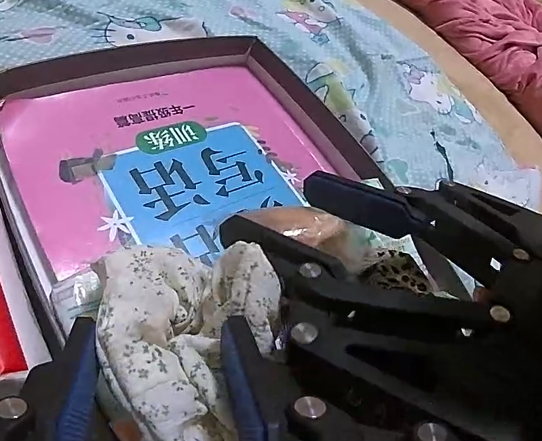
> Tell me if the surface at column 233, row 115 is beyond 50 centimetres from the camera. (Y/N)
N
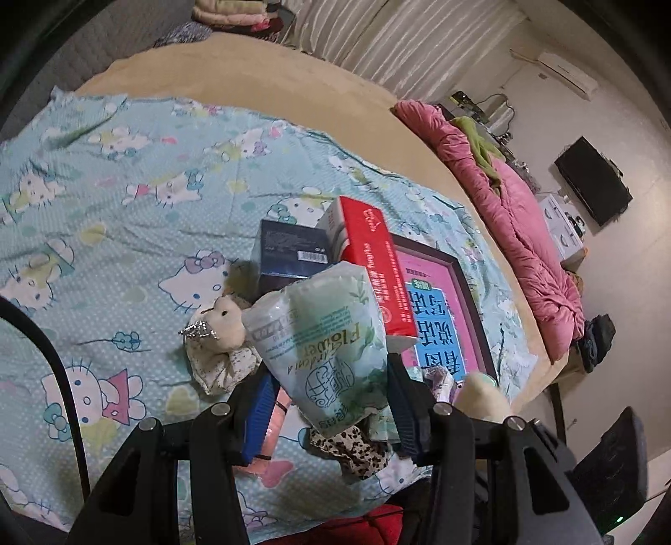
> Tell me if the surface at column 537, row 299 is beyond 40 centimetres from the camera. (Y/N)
Y
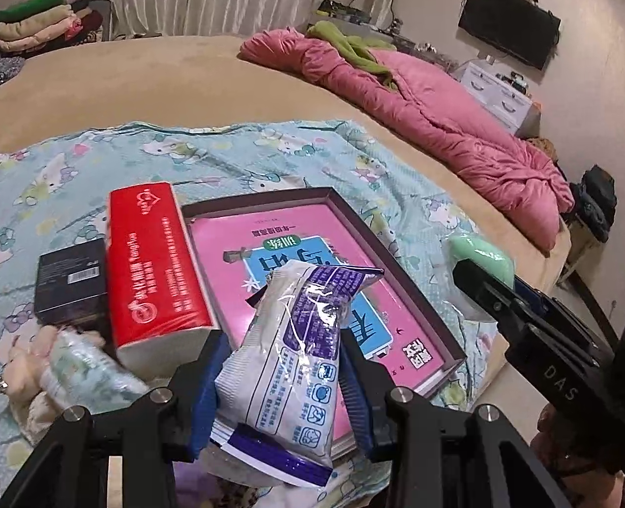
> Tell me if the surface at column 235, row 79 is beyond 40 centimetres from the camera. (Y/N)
Y
